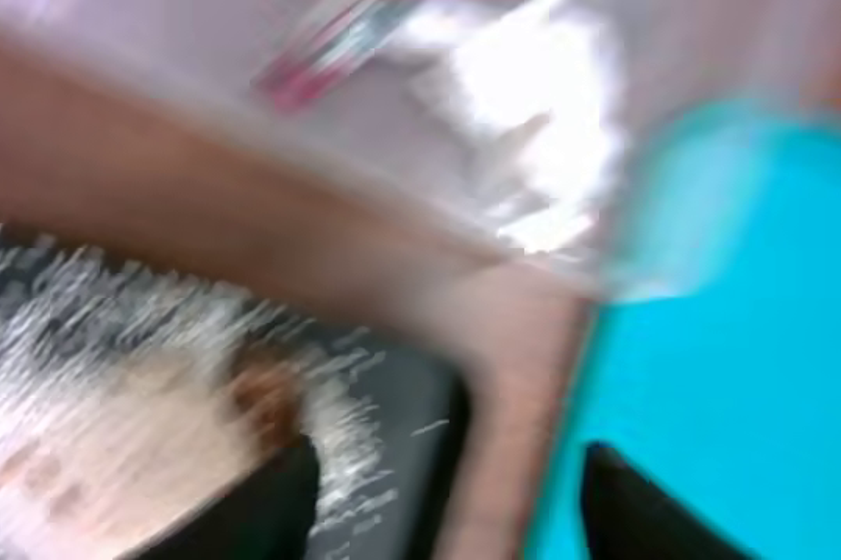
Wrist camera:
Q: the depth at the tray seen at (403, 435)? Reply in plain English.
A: The depth at the tray seen at (403, 435) is 248 mm.
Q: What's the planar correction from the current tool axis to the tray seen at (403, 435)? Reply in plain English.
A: The alignment correction needed for the tray seen at (403, 435) in the gripper's frame is 23 mm to the left and 105 mm down.
